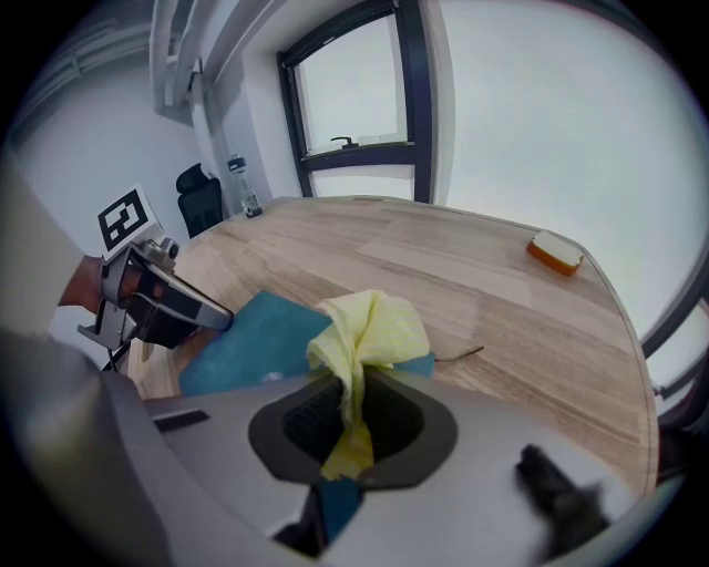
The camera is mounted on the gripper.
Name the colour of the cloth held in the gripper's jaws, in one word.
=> Yellow
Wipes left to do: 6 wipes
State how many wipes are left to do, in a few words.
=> 6 wipes
Need to know how much deeper the spot at (219, 173) is than the spot at (432, 163).
=> It's 484 mm deeper.
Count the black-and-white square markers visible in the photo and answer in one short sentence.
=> There is one black-and-white square marker.
How far away from the viewer does the cloth @ (366, 331) sit?
=> That's 107 mm.
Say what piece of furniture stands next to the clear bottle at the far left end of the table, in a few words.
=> A black chair
